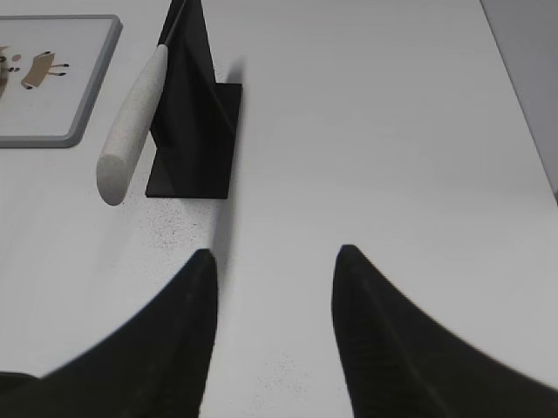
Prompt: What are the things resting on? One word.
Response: Table

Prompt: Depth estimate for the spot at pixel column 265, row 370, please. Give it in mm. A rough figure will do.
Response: 318

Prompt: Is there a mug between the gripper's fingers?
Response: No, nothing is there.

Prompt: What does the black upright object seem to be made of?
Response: It looks like it is made of black plastic or painted metal.

